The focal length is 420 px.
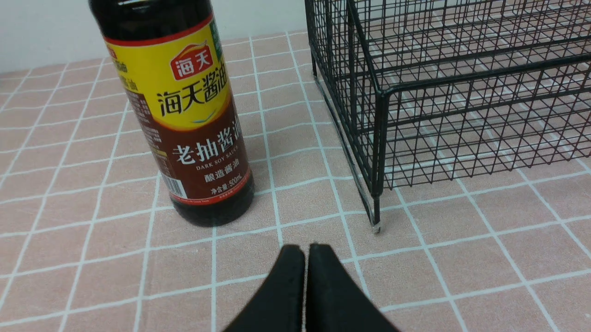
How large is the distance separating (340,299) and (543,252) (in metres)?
0.248

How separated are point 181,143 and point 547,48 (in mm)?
424

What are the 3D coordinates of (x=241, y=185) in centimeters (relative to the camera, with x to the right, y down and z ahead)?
(-4.1, 1.0, 30.9)

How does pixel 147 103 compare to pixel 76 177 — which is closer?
pixel 147 103

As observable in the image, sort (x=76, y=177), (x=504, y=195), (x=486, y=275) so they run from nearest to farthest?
(x=486, y=275), (x=504, y=195), (x=76, y=177)

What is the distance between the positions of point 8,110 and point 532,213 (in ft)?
1.773

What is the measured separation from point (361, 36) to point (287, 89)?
22.0 centimetres

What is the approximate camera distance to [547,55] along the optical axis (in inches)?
18.02

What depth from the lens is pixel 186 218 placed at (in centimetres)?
32.0

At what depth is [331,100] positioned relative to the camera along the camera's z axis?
431 mm

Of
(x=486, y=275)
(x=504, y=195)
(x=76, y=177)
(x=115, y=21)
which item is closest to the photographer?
(x=115, y=21)

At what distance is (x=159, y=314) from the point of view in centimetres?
26.7

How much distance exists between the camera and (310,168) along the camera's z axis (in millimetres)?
360

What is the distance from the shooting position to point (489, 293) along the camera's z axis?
25.8 centimetres

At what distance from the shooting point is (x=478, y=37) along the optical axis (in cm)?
50.3

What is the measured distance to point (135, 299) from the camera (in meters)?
0.277

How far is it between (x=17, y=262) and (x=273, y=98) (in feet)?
0.892

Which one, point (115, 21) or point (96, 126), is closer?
point (115, 21)

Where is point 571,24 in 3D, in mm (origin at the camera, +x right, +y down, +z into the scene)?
(336, -181, 512)

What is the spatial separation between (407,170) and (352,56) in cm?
10.8

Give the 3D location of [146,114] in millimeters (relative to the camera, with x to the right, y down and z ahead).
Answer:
(-88, -34, 246)

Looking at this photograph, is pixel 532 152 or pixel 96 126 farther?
pixel 96 126

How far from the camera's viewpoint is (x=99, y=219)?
33.6cm
